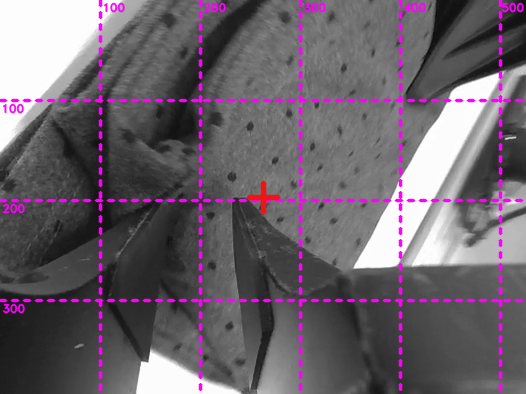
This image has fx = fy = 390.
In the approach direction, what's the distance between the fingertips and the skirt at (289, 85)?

I'd say 3.9 centimetres.

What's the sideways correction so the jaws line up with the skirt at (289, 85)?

3.7 centimetres to the right or so.

